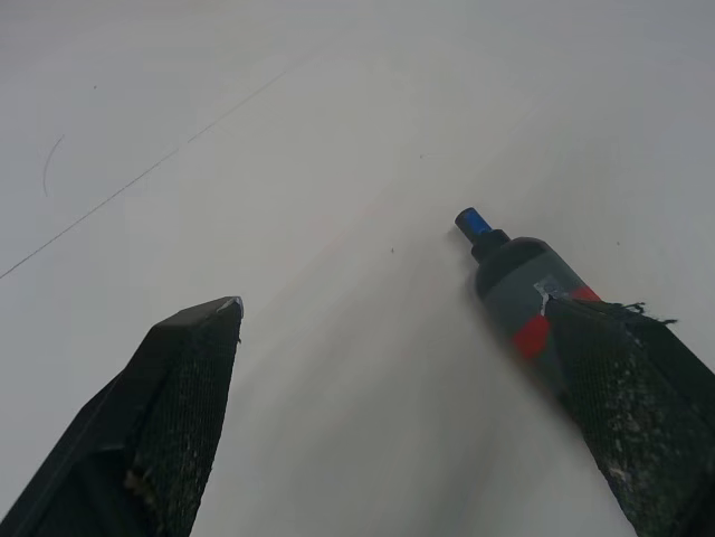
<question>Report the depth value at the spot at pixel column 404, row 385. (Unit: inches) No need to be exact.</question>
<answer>Close to 7 inches.</answer>
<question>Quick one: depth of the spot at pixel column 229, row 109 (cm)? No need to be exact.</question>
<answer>Roughly 26 centimetres from the viewpoint.</answer>
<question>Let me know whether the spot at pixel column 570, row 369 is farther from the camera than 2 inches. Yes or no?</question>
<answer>yes</answer>
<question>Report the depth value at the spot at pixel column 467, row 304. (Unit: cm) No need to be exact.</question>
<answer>Around 18 centimetres.</answer>
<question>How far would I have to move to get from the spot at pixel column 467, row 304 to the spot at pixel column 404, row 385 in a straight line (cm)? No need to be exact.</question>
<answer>Somewhere around 4 centimetres.</answer>
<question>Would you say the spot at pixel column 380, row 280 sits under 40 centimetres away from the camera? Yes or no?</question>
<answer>yes</answer>
